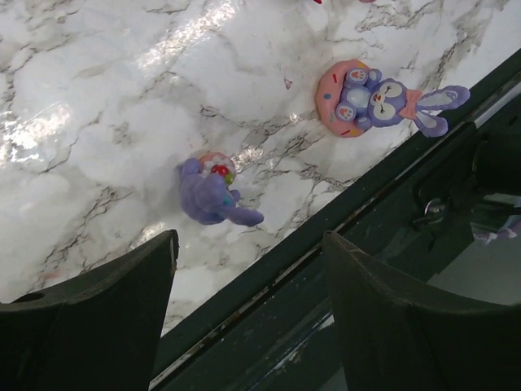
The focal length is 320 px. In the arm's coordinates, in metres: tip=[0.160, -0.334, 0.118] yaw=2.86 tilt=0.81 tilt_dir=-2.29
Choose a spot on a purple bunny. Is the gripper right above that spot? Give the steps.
Purple bunny: at (208, 203)
Spot straight below the gripper: (233, 228)
Offset right in the image: about -0.011 m
Offset up in the image: about 0.012 m
Image right, in the arm's axes = (cos(yaw), sin(yaw)) = (cos(2.86), sin(2.86)) = (-0.961, 0.278)
Image up, in the arm's axes = (-sin(yaw), cos(yaw)) = (-0.278, -0.961)
Move = offset right * image right + offset up * image up = -0.011 * (-0.961, 0.278) + 0.012 * (-0.278, -0.961) = (0.007, -0.015) m
New position = tip + move = (0.160, -0.334) + (0.007, -0.015) = (0.167, -0.349) m
Distance to move = sqrt(0.007^2 + (-0.015)^2) = 0.017 m
Lined up (within 0.02 m)? 0.017 < 0.02, so yes
